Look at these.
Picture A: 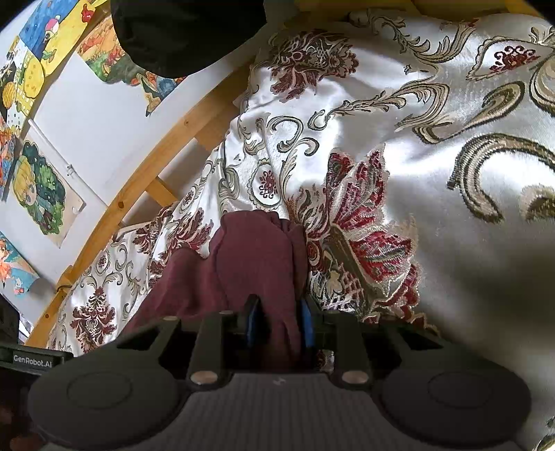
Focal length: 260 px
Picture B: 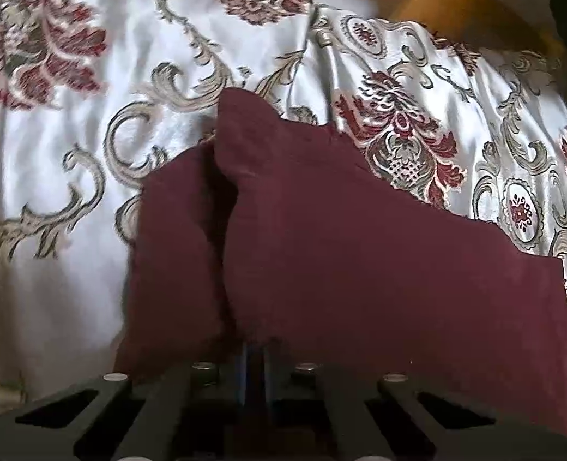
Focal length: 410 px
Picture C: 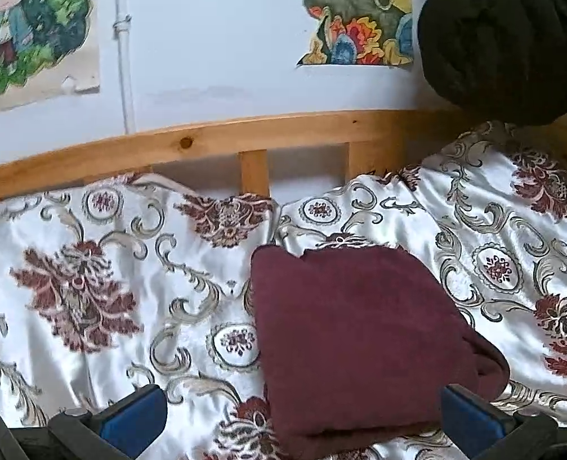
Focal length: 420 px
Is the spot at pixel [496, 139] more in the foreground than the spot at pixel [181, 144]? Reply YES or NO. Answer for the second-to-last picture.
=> NO
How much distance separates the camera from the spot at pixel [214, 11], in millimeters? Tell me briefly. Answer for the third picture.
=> 664 millimeters or so.
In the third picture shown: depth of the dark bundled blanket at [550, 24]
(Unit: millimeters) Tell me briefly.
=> Approximately 417 millimeters.
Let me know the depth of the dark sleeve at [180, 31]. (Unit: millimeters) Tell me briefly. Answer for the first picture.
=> Around 241 millimeters.
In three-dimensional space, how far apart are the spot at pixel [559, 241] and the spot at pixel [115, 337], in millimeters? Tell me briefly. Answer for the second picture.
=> Best guess: 471 millimeters.
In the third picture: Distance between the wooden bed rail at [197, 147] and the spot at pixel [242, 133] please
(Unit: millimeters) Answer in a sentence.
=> It comes to 76 millimeters.
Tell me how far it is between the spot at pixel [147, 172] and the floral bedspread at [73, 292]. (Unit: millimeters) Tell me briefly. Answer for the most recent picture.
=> ~278 millimeters
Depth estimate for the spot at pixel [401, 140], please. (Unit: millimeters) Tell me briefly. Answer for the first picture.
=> Somewhere near 111 millimeters.
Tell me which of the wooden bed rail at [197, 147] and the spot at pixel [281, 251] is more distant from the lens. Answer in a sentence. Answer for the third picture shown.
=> The wooden bed rail at [197, 147] sits farther back.
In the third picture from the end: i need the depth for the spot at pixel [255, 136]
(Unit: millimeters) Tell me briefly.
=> Approximately 357 millimeters.
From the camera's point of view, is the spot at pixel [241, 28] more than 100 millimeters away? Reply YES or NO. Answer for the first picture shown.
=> YES
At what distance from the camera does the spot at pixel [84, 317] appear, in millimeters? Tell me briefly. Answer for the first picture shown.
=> Roughly 472 millimeters from the viewpoint.
